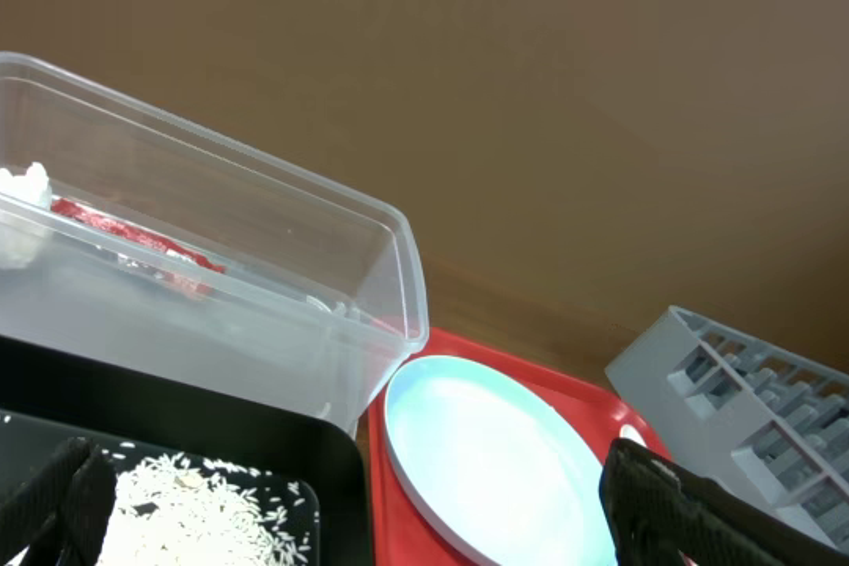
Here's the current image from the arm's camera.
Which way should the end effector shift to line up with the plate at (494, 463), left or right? Right
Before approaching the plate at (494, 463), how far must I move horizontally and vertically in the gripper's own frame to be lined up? Right 9.9 cm, down 20.8 cm
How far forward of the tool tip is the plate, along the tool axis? About 20.5 cm
